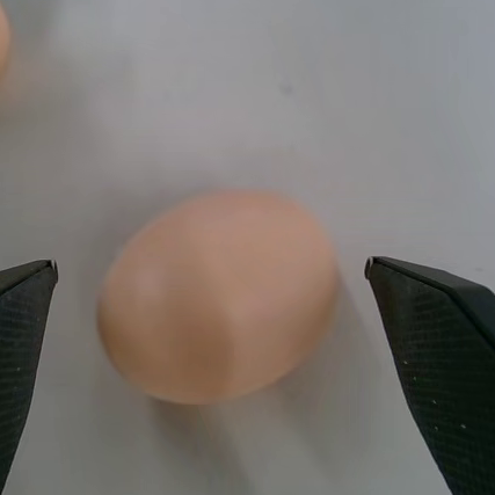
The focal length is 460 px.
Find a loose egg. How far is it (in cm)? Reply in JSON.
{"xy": [218, 297], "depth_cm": 9.1}
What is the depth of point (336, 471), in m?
0.100
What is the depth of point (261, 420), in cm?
10.5
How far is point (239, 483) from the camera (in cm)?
10.1
